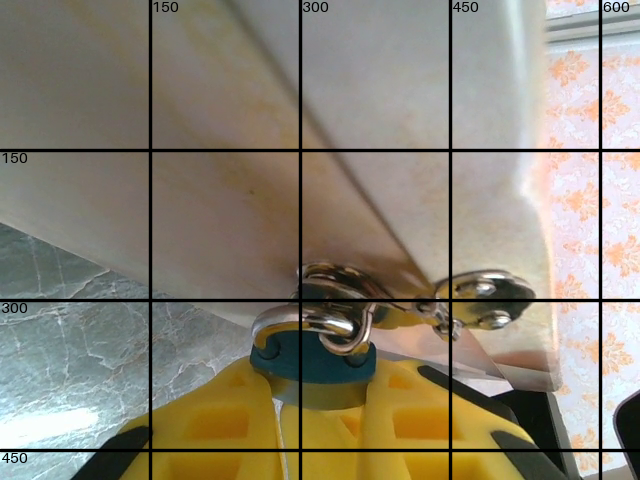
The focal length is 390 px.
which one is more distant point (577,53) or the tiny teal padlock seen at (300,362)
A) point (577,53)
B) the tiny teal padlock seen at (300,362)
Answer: A
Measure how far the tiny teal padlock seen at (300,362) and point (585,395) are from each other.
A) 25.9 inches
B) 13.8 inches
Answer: A
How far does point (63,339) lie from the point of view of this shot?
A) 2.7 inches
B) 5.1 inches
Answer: B
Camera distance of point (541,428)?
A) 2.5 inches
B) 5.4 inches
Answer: B
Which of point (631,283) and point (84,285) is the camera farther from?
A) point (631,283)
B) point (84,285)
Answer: A
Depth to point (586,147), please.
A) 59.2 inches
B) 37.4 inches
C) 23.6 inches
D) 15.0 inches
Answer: C
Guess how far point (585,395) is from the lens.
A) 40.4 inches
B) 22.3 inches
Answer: B
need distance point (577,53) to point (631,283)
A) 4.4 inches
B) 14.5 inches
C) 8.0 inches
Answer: B
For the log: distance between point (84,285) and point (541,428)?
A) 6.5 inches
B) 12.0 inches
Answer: A
